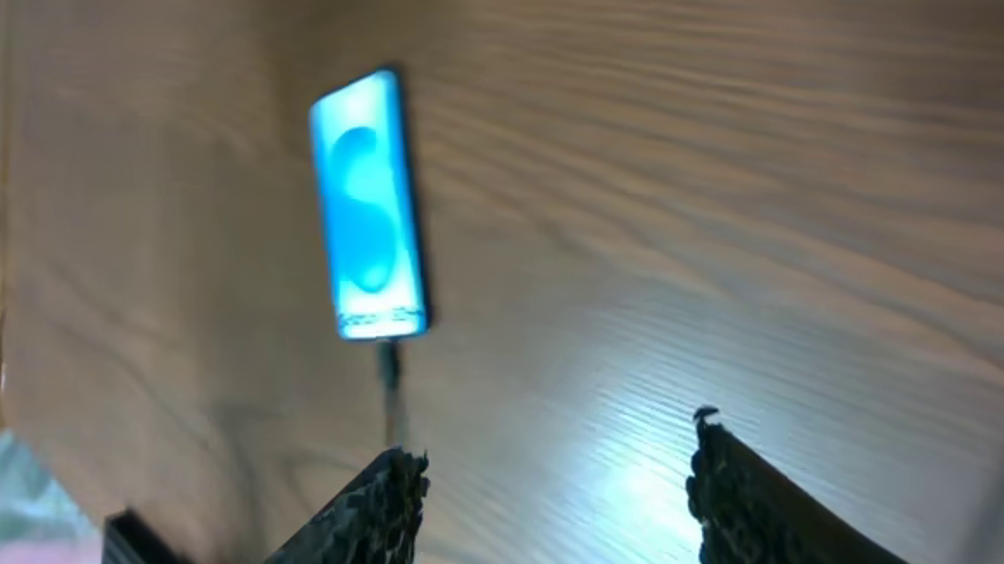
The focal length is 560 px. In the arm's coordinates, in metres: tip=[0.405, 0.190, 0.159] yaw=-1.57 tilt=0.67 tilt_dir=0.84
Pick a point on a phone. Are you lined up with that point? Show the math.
Phone: at (359, 132)
Spot straight below the gripper: (735, 364)
Error right in the picture ≈ -0.213 m
Error up in the picture ≈ 0.124 m
Picture right, in the arm's axes = (cos(yaw), sin(yaw)) = (cos(-1.57), sin(-1.57)) = (0.001, -1.000)
Picture up, in the arm's axes = (-sin(yaw), cos(yaw)) = (1.000, 0.001)
Move = error right × picture right + error up × picture up = -0.213 × (0.001, -1.000) + 0.124 × (1.000, 0.001) = (0.124, 0.213) m
New position = tip + move = (0.405, 0.190) + (0.124, 0.213) = (0.529, 0.403) m
Length of the move = √(0.124² + 0.213²) = 0.246 m
Lined up (within 0.02 m)? 0.246 ≥ 0.02, so no
